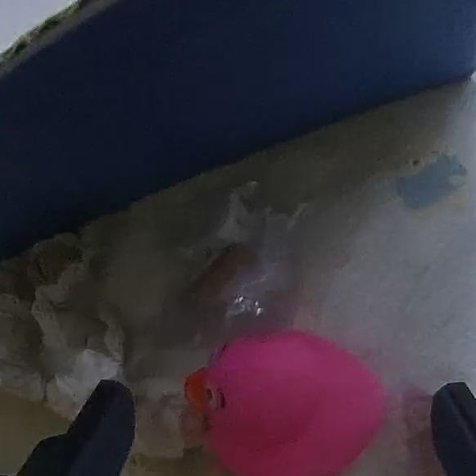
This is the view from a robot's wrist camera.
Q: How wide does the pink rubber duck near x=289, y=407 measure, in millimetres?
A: about 44 mm
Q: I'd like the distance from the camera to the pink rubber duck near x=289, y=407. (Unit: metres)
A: about 0.112 m
